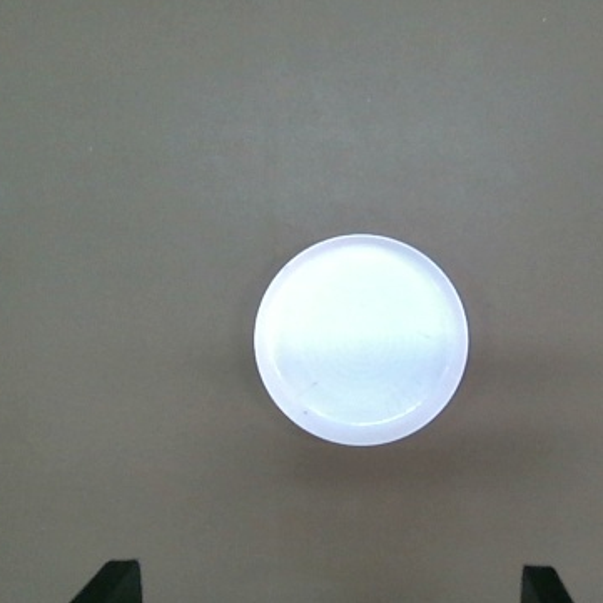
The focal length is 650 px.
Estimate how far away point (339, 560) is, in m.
0.606
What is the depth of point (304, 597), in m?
0.612
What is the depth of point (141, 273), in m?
0.564
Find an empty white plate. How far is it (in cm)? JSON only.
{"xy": [359, 343], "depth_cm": 56.7}
